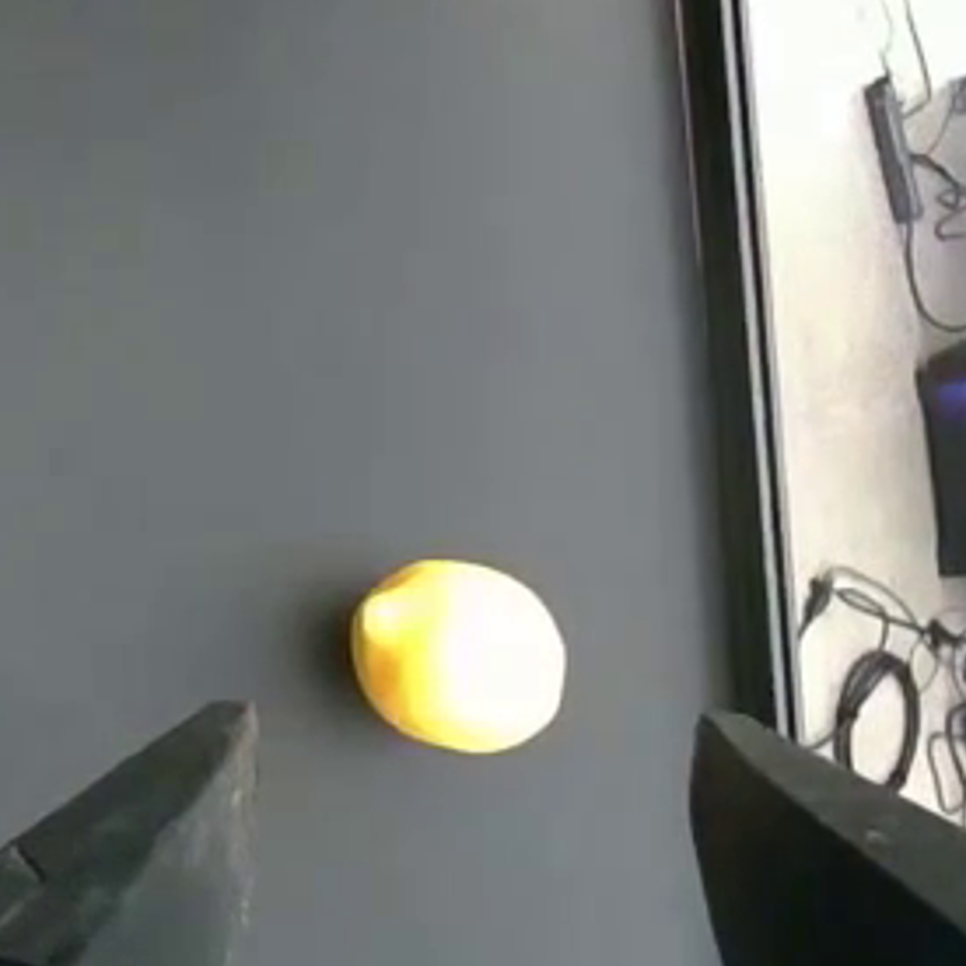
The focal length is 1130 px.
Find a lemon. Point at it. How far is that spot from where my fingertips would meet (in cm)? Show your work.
Where the fingertips would meet: at (490, 746), depth ~ 10.9 cm
Lemon: at (460, 645), depth ~ 30.5 cm
Ahead = object depth - fingertip depth = 30.5 - 10.9 = 19.6 cm
Right of the fingertips ~ 1.1 cm
Down from the fingertips ~ 0.6 cm
Distance = sqrt(ahead**2 + right**2 + down**2) = sqrt(19.6**2 + 1.1**2 + 0.6**2) = 19.6 cm
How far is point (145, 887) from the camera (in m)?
0.068
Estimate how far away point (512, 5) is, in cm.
39.5
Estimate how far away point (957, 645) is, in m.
2.341
